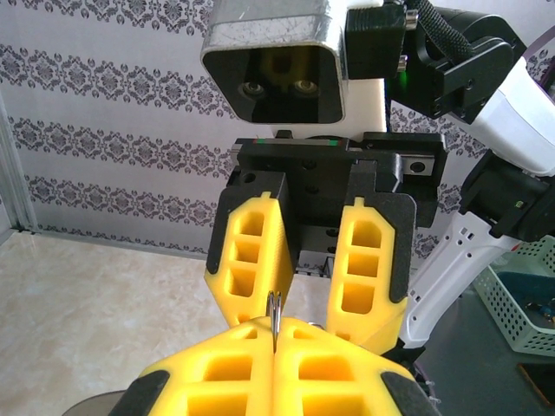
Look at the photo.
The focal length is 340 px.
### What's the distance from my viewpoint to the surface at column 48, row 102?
~65.9 cm.

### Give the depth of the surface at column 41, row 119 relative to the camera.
~67.9 cm.

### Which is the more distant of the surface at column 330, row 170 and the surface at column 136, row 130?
The surface at column 136, row 130.

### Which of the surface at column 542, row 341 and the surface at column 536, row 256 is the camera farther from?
The surface at column 536, row 256.

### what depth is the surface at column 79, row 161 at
~72.6 cm.

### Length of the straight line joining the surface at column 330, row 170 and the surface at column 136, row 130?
~62.5 cm.

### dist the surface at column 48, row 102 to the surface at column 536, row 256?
~121.7 cm.

